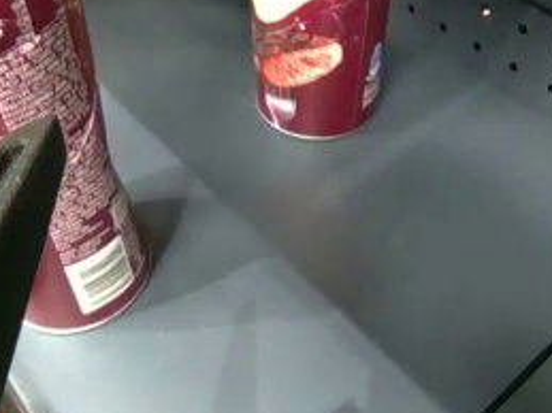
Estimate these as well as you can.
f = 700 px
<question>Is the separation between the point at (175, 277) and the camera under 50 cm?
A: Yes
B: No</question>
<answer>A</answer>
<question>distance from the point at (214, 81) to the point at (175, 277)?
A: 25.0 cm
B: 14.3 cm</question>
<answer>B</answer>
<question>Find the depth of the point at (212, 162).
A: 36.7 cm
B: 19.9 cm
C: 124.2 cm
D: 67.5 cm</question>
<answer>A</answer>
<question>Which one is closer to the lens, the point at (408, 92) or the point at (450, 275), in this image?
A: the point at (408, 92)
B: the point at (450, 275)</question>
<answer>B</answer>
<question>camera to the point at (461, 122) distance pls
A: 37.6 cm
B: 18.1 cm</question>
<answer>A</answer>
